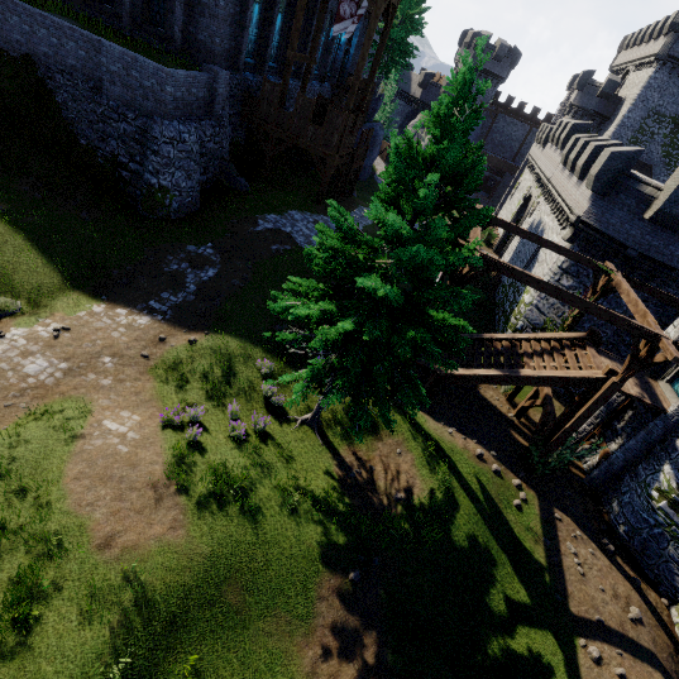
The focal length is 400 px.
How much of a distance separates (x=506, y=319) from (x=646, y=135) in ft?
113

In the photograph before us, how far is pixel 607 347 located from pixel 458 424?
11.8 metres

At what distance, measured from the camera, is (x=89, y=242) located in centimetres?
1796

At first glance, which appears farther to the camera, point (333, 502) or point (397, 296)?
point (333, 502)

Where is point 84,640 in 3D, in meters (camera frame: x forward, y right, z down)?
(7.65, -4.98, 5.88)

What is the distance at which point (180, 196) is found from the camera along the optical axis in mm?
19941

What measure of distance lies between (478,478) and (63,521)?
1234 centimetres

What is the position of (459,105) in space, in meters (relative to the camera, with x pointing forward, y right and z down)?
(7.88, 2.29, -4.43)

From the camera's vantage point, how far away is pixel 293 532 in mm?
10756

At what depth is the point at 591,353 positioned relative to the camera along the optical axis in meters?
16.0

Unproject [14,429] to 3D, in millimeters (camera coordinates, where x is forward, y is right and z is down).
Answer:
(11255, -9123, 2549)

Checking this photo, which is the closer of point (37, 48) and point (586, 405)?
point (586, 405)

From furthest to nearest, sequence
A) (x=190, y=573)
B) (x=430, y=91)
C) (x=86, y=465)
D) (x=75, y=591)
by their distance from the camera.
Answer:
(x=430, y=91) > (x=86, y=465) > (x=190, y=573) > (x=75, y=591)

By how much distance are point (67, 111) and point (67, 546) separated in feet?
67.2

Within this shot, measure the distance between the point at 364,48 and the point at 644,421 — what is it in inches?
846

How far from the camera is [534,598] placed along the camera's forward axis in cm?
1188

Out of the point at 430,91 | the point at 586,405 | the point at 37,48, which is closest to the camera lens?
the point at 586,405

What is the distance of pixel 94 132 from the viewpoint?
65.7 ft

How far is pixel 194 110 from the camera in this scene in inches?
801

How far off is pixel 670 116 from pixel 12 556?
6002 cm

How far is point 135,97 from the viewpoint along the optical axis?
18892 mm

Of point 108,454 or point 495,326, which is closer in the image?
point 108,454

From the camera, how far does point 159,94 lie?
18.5 metres
